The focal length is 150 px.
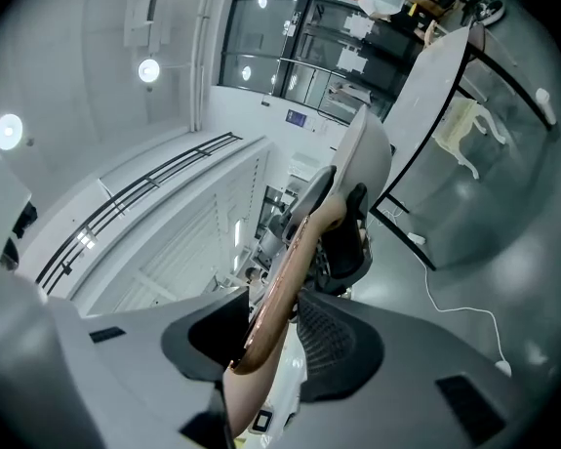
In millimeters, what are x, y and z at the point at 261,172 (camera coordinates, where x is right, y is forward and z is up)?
(-481, 3701, 1371)

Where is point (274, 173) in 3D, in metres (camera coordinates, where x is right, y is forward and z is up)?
(-0.145, 3.653, 1.320)

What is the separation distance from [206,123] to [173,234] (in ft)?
10.452

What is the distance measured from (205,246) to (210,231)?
35.8cm

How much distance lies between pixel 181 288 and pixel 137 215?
6.566 ft

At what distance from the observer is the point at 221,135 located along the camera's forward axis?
3.011 meters

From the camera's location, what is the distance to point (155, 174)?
1.892m

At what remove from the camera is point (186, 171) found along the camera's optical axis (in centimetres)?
173.0

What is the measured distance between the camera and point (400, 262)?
1.051 m

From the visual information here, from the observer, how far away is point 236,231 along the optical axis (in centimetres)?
340.5

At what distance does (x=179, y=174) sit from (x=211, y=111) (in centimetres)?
220.0

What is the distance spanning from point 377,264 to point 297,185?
2.411 meters

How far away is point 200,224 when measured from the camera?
7.868 ft

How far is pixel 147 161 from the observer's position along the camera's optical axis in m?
2.092

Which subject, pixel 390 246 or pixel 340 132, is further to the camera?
pixel 340 132

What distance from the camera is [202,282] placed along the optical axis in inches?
134.09

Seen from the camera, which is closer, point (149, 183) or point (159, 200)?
point (159, 200)

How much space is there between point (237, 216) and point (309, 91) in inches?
134.14

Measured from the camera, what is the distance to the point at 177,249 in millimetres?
2019

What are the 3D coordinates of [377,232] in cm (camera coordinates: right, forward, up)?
(112.0, 154.6, -10.0)

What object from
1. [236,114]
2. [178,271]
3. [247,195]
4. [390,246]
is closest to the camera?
[390,246]

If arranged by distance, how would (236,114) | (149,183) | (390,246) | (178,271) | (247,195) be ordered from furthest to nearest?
(247,195) > (236,114) > (178,271) > (149,183) > (390,246)
